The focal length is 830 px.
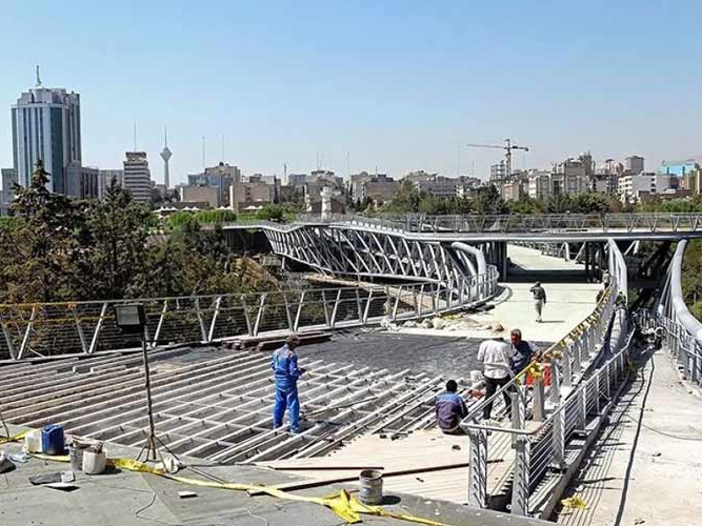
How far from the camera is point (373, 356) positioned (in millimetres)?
18377

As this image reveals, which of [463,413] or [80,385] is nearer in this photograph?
[463,413]

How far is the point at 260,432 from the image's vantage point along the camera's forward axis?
1124 centimetres

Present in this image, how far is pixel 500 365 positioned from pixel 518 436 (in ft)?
14.2

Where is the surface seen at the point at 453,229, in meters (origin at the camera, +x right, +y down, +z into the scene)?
(6.50, -2.11, 52.68)

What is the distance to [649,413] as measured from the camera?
13.7 metres

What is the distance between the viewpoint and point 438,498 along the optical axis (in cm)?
764

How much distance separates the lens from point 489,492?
7824 millimetres

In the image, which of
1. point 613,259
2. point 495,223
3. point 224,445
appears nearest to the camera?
point 224,445

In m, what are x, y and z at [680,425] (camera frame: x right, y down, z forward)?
(5.10, 2.52, 12.81)

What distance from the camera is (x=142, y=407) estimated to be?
12599 mm

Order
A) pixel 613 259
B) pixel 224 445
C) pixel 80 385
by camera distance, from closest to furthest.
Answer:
pixel 224 445
pixel 80 385
pixel 613 259

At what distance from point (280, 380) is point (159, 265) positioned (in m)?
38.5

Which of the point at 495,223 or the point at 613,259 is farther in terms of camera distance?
the point at 495,223

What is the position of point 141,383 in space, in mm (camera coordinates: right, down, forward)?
(-3668, 2111, 14473)

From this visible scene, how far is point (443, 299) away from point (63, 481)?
23518mm

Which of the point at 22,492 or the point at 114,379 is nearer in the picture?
the point at 22,492

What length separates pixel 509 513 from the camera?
735 cm

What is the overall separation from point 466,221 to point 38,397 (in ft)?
132

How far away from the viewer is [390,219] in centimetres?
6451

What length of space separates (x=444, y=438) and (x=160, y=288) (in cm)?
3758

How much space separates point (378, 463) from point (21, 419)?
559cm

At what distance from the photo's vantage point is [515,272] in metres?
45.3
